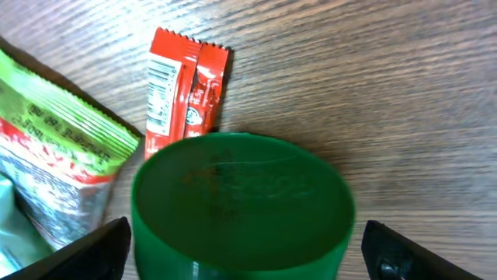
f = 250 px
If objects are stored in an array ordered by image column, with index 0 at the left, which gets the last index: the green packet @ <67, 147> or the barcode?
The barcode
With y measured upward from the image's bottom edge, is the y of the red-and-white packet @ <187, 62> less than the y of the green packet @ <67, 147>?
No
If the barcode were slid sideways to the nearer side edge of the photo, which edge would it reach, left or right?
Left
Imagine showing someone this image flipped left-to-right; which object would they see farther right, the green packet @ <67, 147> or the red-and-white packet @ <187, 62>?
The green packet
